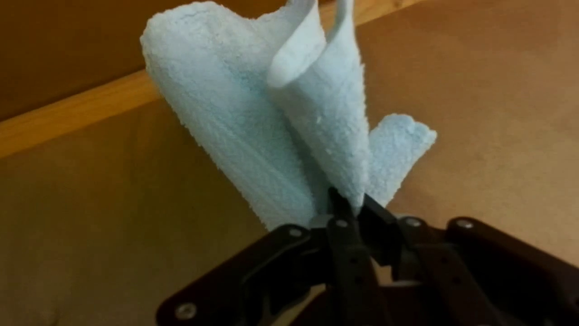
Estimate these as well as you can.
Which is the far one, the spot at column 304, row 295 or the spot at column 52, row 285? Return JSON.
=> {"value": "spot at column 52, row 285"}
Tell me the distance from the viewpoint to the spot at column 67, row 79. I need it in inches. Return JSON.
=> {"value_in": 12.2}
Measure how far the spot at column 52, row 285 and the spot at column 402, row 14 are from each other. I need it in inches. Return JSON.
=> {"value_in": 15.2}
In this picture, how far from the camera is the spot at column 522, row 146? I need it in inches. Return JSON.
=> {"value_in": 10.0}
